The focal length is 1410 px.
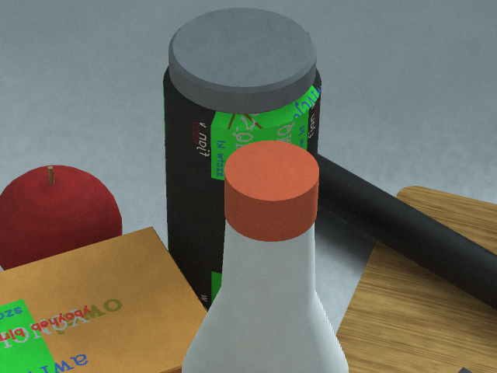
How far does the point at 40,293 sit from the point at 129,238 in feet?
0.18

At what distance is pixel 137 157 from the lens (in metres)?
0.82

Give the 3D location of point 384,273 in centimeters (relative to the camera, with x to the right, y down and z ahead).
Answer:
(7.2, 4.6, 74.4)

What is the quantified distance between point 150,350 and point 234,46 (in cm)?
14.3

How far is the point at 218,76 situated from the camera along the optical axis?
0.62m

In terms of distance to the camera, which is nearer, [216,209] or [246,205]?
[246,205]

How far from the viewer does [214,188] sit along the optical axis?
65.2cm

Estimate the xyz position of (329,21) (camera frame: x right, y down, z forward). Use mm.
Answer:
(54, -109, 933)

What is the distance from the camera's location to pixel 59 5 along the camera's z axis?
37.15 inches

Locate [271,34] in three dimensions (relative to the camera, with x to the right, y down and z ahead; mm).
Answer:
(11, -70, 650)

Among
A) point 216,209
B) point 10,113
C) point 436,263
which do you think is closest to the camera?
point 216,209

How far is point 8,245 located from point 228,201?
27.9 centimetres

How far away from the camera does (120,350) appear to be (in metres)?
0.62

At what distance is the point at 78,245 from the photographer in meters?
0.69

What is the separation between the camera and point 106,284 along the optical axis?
25.72 inches

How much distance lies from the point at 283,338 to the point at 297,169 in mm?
61

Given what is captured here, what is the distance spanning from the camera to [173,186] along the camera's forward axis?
0.67 meters

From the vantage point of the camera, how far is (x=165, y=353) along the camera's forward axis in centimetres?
62.1

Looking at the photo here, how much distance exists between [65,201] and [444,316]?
0.20m

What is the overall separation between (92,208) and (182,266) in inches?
2.10

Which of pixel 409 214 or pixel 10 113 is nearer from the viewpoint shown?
pixel 409 214

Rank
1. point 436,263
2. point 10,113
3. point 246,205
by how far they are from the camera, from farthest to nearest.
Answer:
1. point 10,113
2. point 436,263
3. point 246,205

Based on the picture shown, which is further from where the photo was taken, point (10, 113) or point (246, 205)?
point (10, 113)
